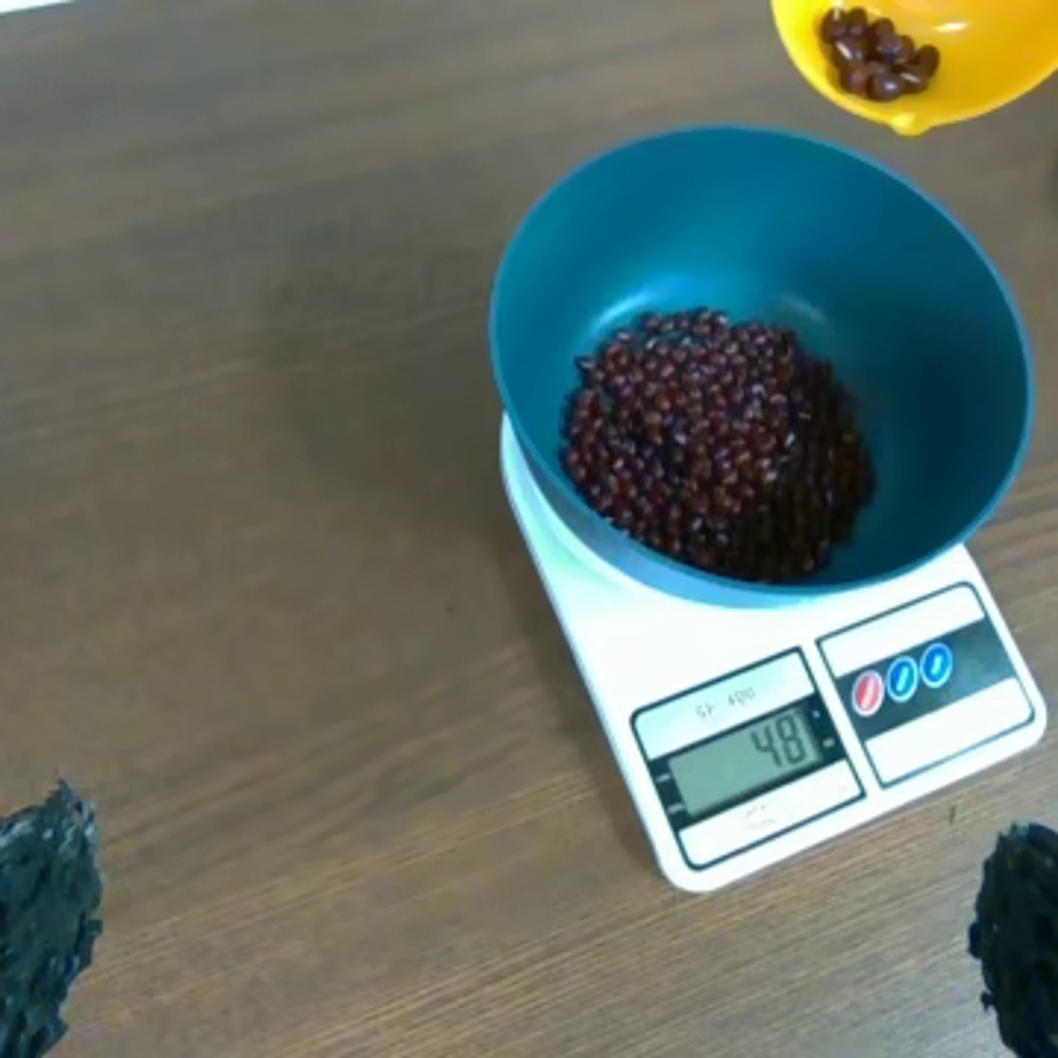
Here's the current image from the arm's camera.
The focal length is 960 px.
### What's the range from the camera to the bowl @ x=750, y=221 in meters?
0.352

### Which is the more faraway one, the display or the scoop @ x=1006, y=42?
display

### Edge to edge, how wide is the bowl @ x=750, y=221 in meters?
0.165

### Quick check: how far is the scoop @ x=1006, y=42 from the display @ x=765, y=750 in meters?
0.221

